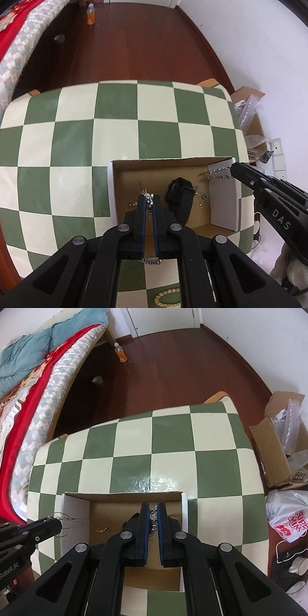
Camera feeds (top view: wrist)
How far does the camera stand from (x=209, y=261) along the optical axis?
0.064 meters

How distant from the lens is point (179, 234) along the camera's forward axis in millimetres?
76

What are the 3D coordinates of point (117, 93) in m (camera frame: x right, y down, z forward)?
(-0.065, -0.111, 0.245)

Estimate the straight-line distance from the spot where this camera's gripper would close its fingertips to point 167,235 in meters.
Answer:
0.051

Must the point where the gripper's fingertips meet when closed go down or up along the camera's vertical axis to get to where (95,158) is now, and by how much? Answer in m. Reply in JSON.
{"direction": "up", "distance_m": 0.035}

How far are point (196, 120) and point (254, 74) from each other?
2.695ft

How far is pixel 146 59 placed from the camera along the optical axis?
83.2 cm

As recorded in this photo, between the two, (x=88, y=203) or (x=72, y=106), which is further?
(x=72, y=106)

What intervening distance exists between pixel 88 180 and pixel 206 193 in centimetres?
20.5

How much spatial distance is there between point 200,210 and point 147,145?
0.498ft

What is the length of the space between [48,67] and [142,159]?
101.9 centimetres

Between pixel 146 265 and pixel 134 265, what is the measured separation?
0.021m

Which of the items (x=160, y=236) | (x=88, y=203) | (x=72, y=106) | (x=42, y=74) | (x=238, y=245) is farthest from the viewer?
(x=42, y=74)

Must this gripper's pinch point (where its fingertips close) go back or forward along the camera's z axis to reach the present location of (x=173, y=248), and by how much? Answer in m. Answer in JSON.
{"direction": "back", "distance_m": 0.060}

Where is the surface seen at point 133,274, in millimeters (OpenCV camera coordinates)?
(-32, 209, 186)

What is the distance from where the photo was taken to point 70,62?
0.689 metres

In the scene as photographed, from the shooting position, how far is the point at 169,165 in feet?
0.685

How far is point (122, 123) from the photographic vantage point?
23.6 centimetres

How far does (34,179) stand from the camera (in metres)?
0.178

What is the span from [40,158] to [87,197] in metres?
0.106

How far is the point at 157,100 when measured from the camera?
0.263 m

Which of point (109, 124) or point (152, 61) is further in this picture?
point (152, 61)

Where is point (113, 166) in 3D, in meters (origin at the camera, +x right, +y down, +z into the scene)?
(-0.050, 0.015, 0.178)

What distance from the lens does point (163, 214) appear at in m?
0.107

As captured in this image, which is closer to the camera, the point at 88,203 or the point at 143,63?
the point at 88,203

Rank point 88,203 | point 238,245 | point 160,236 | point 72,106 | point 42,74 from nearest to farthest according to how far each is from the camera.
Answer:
point 160,236 → point 88,203 → point 72,106 → point 238,245 → point 42,74

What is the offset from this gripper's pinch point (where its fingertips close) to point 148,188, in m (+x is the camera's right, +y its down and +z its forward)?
(-0.003, 0.013, 0.096)
